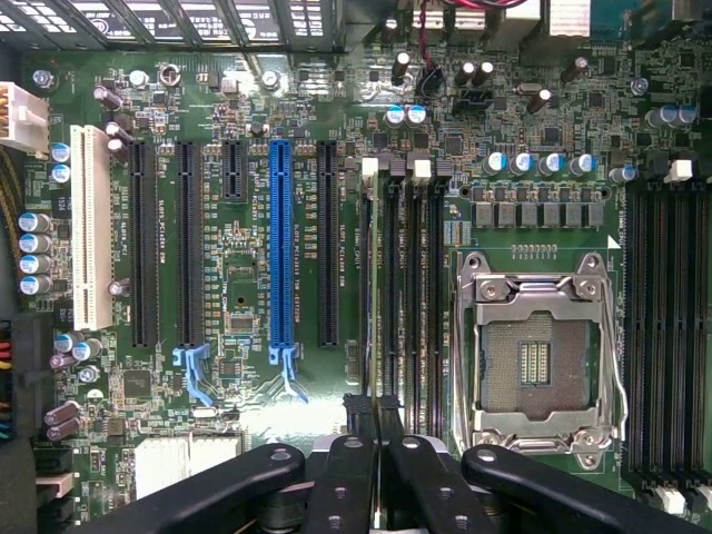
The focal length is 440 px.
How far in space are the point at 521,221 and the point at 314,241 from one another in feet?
0.31

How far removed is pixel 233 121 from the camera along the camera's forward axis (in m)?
0.20

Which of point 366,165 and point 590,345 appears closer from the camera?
point 366,165

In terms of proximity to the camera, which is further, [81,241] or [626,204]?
[626,204]

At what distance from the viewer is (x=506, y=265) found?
0.672 ft

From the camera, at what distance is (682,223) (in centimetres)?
20.5

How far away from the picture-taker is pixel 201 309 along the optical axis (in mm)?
200

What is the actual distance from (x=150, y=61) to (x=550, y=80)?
7.26 inches

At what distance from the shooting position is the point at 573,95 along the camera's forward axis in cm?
20.4

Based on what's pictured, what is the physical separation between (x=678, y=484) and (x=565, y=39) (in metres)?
0.20

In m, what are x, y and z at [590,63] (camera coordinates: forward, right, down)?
(0.205, 0.111, -0.098)

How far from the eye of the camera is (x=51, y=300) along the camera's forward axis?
19.6cm

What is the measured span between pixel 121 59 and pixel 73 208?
0.07 m

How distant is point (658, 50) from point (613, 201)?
0.246ft

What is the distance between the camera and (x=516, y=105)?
0.20 metres

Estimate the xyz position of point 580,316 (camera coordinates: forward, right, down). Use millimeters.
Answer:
(200, 103, 20)

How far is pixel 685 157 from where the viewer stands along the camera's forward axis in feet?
0.67

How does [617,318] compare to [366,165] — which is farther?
[617,318]

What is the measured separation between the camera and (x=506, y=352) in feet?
0.67

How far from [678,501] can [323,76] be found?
24.9cm

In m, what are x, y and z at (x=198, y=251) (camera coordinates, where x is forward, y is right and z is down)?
(0.199, -0.071, -0.009)
